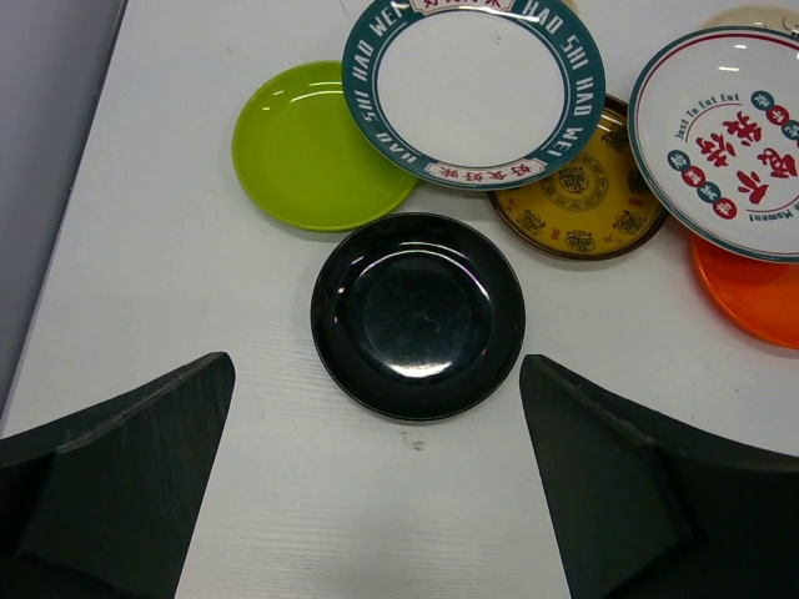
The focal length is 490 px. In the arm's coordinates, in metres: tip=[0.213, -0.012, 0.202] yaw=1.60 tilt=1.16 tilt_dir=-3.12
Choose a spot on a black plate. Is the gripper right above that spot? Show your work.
Black plate: at (417, 313)
Where the gripper would land: (381, 409)
Gap right in the image ≈ 0.026 m
Gap up in the image ≈ 0.068 m
Image right, in the arm's axes = (cos(yaw), sin(yaw)) = (cos(1.60), sin(1.60)) = (-0.029, 1.000)
Image up, in the arm's axes = (-sin(yaw), cos(yaw)) = (-1.000, -0.029)
Move = gap right × image right + gap up × image up = 0.026 × (-0.029, 1.000) + 0.068 × (-1.000, -0.029) = (-0.069, 0.024) m
Goal = tip + move = (0.213, -0.012) + (-0.069, 0.024) = (0.144, 0.012) m
Distance to move = √((-0.069)² + 0.024²) = 0.073 m
Lined up (within 0.02 m)? 0.073 ≥ 0.02, so no
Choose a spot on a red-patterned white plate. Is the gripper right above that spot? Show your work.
Red-patterned white plate: at (738, 136)
Where the gripper would land: (381, 409)
Gap right in the image ≈ 0.275 m
Gap up in the image ≈ 0.207 m
Image right, in the arm's axes = (cos(yaw), sin(yaw)) = (cos(1.60), sin(1.60)) = (-0.029, 1.000)
Image up, in the arm's axes = (-sin(yaw), cos(yaw)) = (-1.000, -0.029)
Move = gap right × image right + gap up × image up = 0.275 × (-0.029, 1.000) + 0.207 × (-1.000, -0.029) = (-0.215, 0.269) m
Goal = tip + move = (0.213, -0.012) + (-0.215, 0.269) = (-0.002, 0.257) m
Distance to move = √((-0.215)² + 0.269²) = 0.344 m
Lined up (within 0.02 m)? 0.344 ≥ 0.02, so no
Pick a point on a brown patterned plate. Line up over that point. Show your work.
Brown patterned plate: at (578, 200)
Where the gripper would land: (381, 409)
Gap right in the image ≈ 0.153 m
Gap up in the image ≈ 0.162 m
Image right, in the arm's axes = (cos(yaw), sin(yaw)) = (cos(1.60), sin(1.60)) = (-0.029, 1.000)
Image up, in the arm's axes = (-sin(yaw), cos(yaw)) = (-1.000, -0.029)
Move = gap right × image right + gap up × image up = 0.153 × (-0.029, 1.000) + 0.162 × (-1.000, -0.029) = (-0.166, 0.148) m
Goal = tip + move = (0.213, -0.012) + (-0.166, 0.148) = (0.047, 0.136) m
Distance to move = √((-0.166)² + 0.148²) = 0.222 m
Lined up before the move (within 0.02 m)? 0.222 ≥ 0.02, so no
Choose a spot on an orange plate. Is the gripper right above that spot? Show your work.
Orange plate: at (750, 295)
Where the gripper would land: (381, 409)
Gap right in the image ≈ 0.274 m
Gap up in the image ≈ 0.084 m
Image right, in the arm's axes = (cos(yaw), sin(yaw)) = (cos(1.60), sin(1.60)) = (-0.029, 1.000)
Image up, in the arm's axes = (-sin(yaw), cos(yaw)) = (-1.000, -0.029)
Move = gap right × image right + gap up × image up = 0.274 × (-0.029, 1.000) + 0.084 × (-1.000, -0.029) = (-0.092, 0.272) m
Goal = tip + move = (0.213, -0.012) + (-0.092, 0.272) = (0.121, 0.260) m
Distance to move = √((-0.092)² + 0.272²) = 0.287 m
Lined up (within 0.02 m)? 0.287 ≥ 0.02, so no
